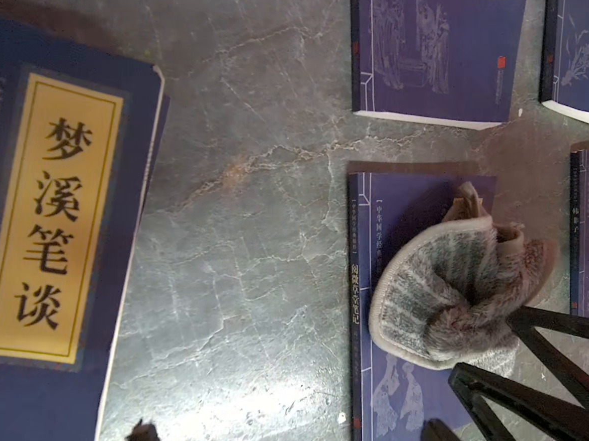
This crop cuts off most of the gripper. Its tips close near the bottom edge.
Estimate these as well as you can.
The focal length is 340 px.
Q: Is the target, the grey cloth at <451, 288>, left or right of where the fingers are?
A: I'm going with right.
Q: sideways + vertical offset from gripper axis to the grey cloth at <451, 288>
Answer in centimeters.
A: Go 11.4 cm to the right and 4.5 cm down.
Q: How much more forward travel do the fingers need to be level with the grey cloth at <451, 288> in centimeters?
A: Roughly 14.0 cm ahead of the tips.
